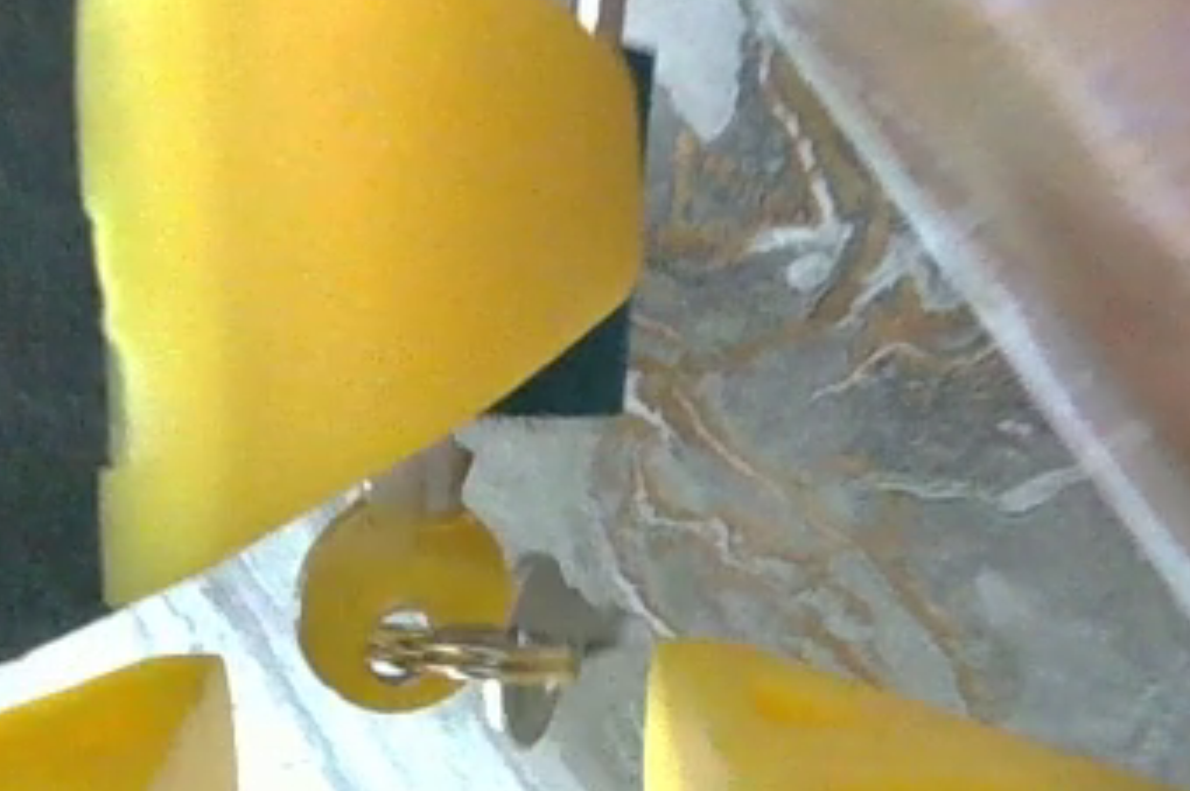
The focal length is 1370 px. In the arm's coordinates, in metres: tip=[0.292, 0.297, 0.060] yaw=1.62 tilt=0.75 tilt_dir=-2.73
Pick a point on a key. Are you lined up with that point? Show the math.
Key: at (397, 600)
Where the gripper would land, going straight down: (536, 679)
Gap right in the picture ≈ -0.009 m
Gap up in the picture ≈ 0.007 m
Picture right, in the arm's axes = (cos(yaw), sin(yaw)) = (cos(1.62), sin(1.62)) = (-0.049, 0.999)
Picture up, in the arm's axes = (-sin(yaw), cos(yaw)) = (-0.999, -0.049)
Move = gap right · picture right + gap up · picture up = -0.009 · (-0.049, 0.999) + 0.007 · (-0.999, -0.049) = (-0.007, -0.009) m
Goal = tip + move = (0.292, 0.297) + (-0.007, -0.009) = (0.285, 0.288) m
Distance to move = √((-0.007)² + (-0.009)²) = 0.011 m
Lined up (within 0.02 m)? 0.011 < 0.02, so yes
